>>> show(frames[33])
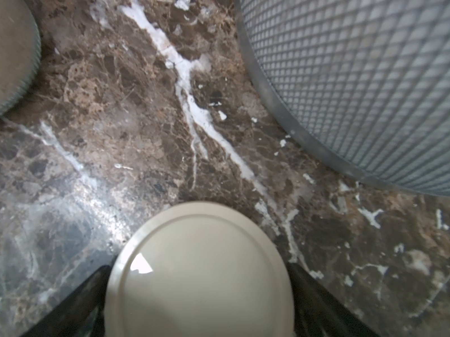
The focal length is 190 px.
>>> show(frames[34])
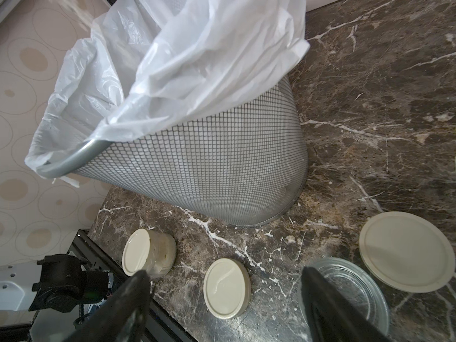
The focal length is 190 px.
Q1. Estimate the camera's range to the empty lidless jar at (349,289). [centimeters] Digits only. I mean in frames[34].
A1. 23.4

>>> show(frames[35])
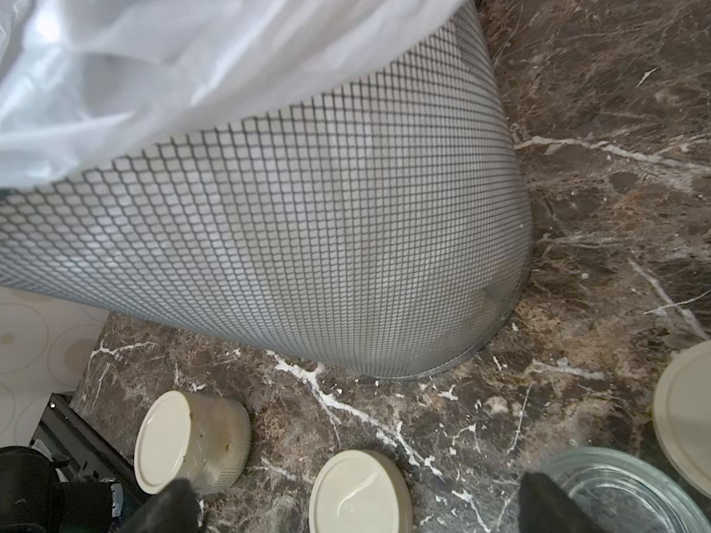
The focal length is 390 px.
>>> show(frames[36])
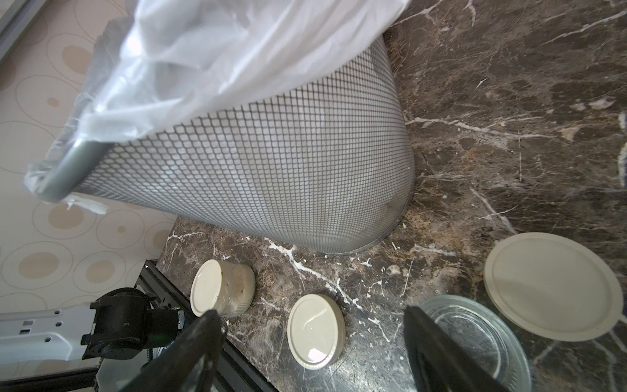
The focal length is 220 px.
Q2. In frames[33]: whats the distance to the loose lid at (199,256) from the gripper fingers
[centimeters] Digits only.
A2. 1.6

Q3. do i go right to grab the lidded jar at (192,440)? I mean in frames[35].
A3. no

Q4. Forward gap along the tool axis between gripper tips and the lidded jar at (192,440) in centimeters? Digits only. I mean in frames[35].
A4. 17.2

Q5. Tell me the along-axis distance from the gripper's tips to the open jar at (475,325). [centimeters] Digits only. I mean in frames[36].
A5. 7.2

